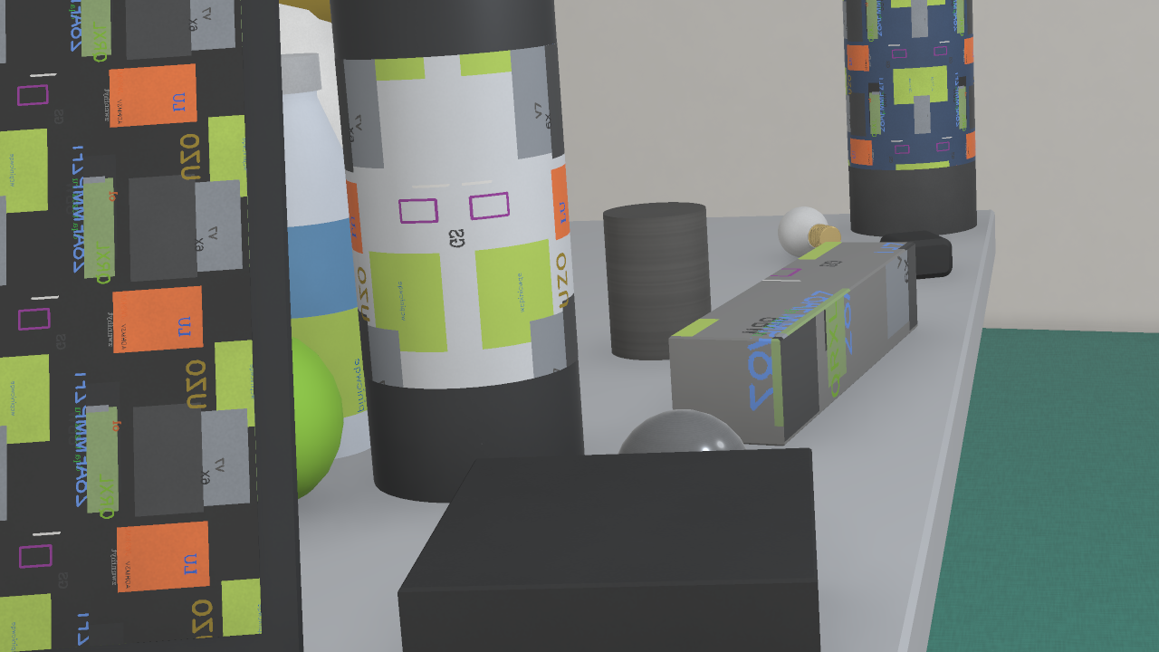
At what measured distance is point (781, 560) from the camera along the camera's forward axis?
421 millimetres

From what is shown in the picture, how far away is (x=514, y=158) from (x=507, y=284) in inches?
1.64

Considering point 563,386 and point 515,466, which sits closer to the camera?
point 515,466

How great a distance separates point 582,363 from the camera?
81.4 cm

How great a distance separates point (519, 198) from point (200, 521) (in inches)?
7.40

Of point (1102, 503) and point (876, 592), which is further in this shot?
point (1102, 503)

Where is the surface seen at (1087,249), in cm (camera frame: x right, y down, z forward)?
(111.6, -16.8, 401.9)

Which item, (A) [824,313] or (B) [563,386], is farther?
(A) [824,313]

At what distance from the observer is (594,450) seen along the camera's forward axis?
67.4cm

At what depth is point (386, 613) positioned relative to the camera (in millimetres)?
521

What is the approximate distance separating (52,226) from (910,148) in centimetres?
68.5

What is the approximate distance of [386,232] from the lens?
0.609 meters

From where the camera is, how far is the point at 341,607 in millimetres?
529

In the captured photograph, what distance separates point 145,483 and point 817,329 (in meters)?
0.309

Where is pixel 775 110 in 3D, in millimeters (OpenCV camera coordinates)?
(455, -502, 4254)

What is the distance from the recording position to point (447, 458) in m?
0.618

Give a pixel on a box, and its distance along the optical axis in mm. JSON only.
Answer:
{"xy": [796, 339], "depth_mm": 671}

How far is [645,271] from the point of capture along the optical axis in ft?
2.634
